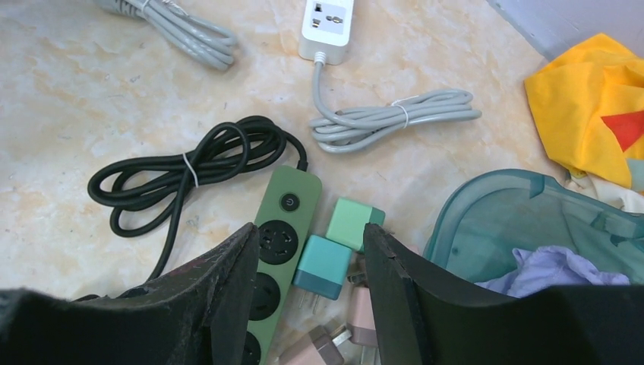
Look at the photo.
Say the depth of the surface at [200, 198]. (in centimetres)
30.1 centimetres
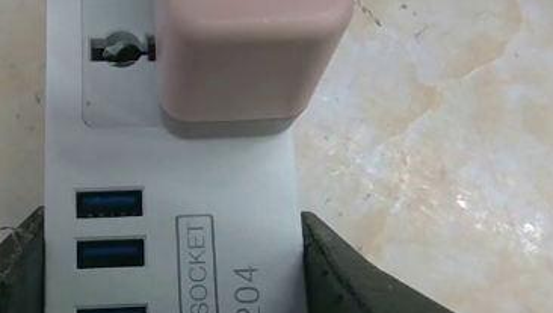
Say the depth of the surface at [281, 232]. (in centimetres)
12.3 centimetres
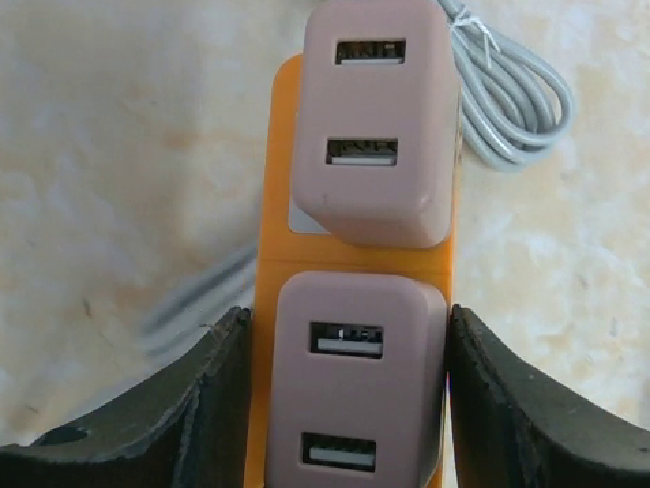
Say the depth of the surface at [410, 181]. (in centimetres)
11.3 centimetres
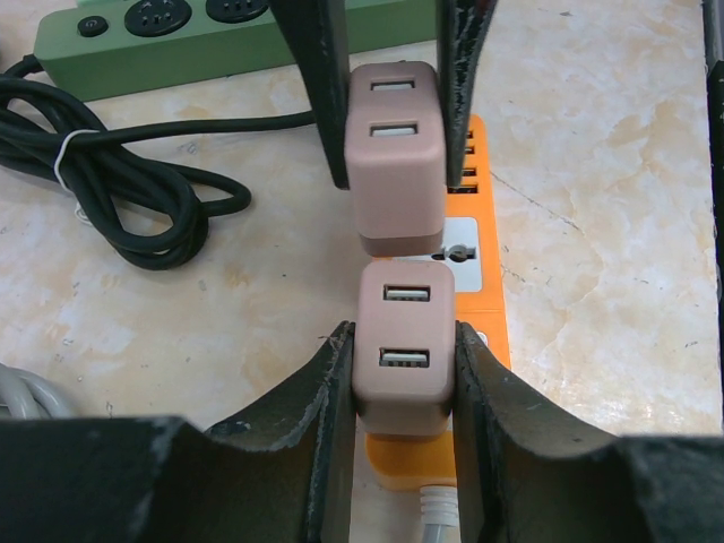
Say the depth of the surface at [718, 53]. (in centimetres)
27.3 centimetres
